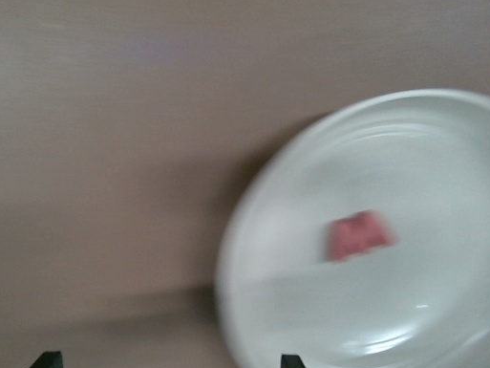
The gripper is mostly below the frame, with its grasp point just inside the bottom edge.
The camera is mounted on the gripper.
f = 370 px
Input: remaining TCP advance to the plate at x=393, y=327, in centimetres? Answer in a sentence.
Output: Projected onto the approach axis, the distance from the fingertips to the plate at x=393, y=327 comes to 7 cm.
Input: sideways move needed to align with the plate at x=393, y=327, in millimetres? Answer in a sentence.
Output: Seen from the wrist camera, the plate at x=393, y=327 is offset from the fingertips by 138 mm to the right.
